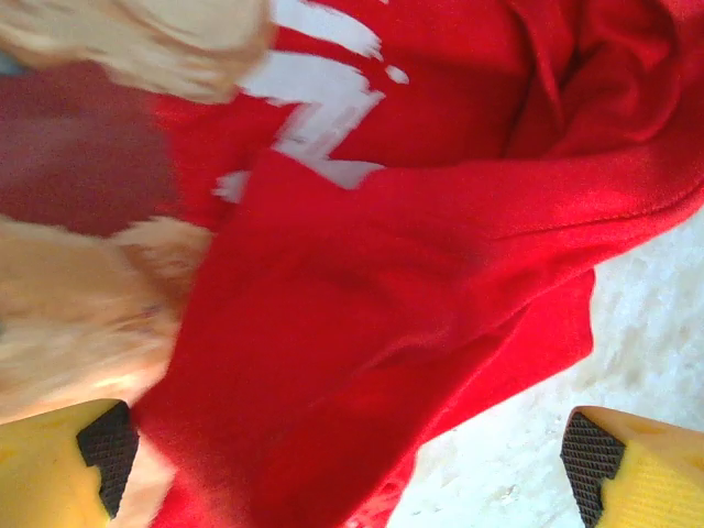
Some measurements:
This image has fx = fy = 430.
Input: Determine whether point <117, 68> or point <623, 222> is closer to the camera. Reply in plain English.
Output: Closer: point <117, 68>
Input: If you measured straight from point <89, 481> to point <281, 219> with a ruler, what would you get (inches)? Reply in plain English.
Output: I get 2.7 inches.
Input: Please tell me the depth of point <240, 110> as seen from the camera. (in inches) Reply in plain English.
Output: 4.2 inches or so.
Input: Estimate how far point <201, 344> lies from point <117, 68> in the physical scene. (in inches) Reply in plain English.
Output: About 2.5 inches apart.
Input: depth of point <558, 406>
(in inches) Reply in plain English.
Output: Approximately 10.3 inches.
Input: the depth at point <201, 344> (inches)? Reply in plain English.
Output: The depth is 4.0 inches.
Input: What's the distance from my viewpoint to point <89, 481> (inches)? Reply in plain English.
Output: I'd say 3.1 inches.
